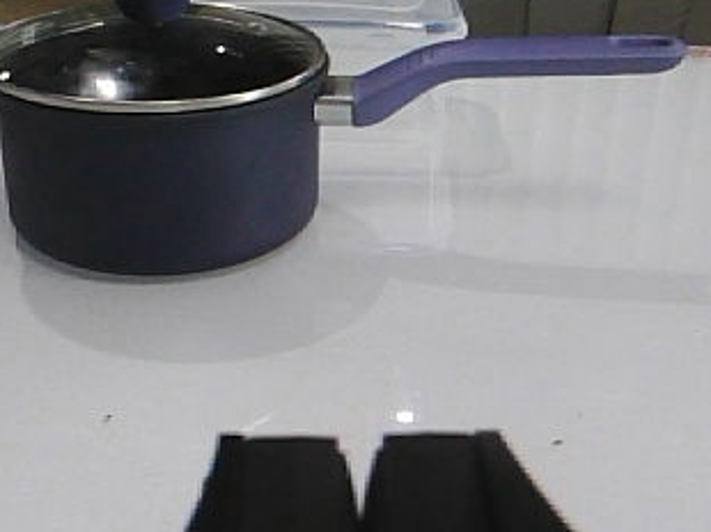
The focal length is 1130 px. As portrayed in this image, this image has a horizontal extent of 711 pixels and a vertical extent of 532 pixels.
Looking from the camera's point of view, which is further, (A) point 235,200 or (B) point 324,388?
(A) point 235,200

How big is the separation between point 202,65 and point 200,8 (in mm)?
52

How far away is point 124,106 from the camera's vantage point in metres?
0.494

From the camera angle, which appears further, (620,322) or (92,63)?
(92,63)

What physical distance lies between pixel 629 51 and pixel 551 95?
245mm

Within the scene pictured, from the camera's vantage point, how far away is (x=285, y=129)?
0.541 meters

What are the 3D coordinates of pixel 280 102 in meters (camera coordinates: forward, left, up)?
(0.527, 0.035, 0.077)

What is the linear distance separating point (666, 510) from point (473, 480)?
31.9 centimetres

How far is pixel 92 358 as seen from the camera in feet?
1.564

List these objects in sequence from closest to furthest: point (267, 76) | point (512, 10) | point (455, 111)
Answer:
point (267, 76), point (455, 111), point (512, 10)

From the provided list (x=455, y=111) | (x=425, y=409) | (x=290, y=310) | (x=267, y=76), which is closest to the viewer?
(x=425, y=409)

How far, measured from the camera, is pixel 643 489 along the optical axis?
41.5cm

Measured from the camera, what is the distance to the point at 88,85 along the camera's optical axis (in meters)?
0.550

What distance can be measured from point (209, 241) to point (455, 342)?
12.8 centimetres

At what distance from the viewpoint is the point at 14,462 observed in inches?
16.33

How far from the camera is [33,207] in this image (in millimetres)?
544

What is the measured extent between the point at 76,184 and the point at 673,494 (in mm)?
290

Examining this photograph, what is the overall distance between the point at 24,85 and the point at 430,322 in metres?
0.220

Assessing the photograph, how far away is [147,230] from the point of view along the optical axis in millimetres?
527

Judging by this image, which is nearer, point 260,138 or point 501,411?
point 501,411

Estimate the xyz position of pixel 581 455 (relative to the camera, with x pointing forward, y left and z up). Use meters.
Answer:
(0.432, -0.085, -0.071)

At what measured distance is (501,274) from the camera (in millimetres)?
559

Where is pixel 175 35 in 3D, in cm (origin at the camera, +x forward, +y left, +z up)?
(57.8, 9.3, 11.9)
